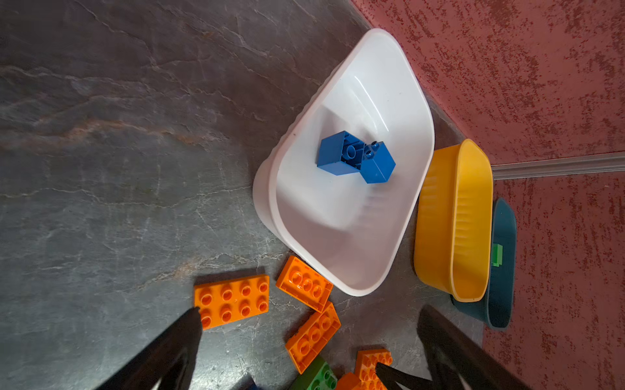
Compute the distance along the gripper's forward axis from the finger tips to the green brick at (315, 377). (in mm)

62mm

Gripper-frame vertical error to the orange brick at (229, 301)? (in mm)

Down by 71mm

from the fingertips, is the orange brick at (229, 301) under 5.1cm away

No

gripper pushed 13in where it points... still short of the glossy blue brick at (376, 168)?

No

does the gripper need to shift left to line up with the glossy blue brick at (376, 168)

No

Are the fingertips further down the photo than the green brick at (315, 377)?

No

